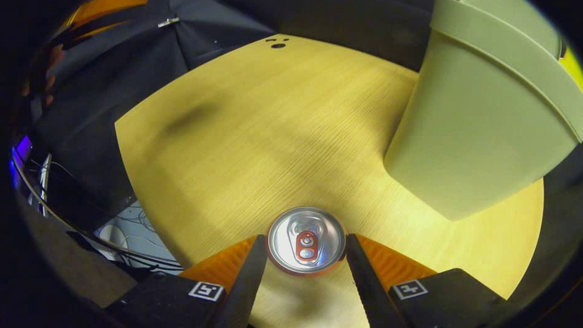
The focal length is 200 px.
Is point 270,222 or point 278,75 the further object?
point 278,75

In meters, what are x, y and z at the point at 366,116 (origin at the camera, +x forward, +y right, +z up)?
(0.347, 0.141, 0.102)

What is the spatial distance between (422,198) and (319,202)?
0.15 metres

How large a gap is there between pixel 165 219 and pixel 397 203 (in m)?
0.35

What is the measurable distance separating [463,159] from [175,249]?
386mm

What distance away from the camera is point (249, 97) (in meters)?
0.41

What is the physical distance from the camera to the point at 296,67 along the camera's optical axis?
1.561 ft

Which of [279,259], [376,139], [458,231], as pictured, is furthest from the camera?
[376,139]

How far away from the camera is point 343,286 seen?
184 millimetres

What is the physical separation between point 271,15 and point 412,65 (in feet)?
1.86

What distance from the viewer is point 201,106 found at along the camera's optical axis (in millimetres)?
409

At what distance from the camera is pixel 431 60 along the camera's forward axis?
0.395 feet

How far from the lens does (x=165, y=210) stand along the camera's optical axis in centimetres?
26.3

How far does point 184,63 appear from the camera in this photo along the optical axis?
713 millimetres

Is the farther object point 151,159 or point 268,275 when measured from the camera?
point 151,159

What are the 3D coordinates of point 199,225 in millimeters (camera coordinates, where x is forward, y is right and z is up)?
(248, -131, -99)

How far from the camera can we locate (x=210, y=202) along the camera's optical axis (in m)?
0.27

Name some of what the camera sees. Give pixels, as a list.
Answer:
- pop can [306, 239]
